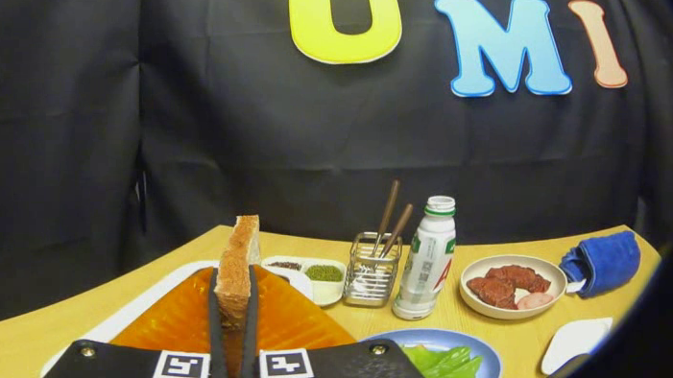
please estimate depth for the green cap @ (440, 208)
0.372 metres.
Is pixel (47, 100) more than 0.2 metres from where the picture was taken?
Yes.
The green cap @ (440, 208) is how far from pixel (47, 100)?
0.764 metres.
At what distance from the camera does pixel (348, 297) appear?
0.450 metres.
Find the distance between pixel (100, 4) and the camera.
0.454 metres.
What's the z-distance of pixel (336, 170) from the camera?
0.708 metres.
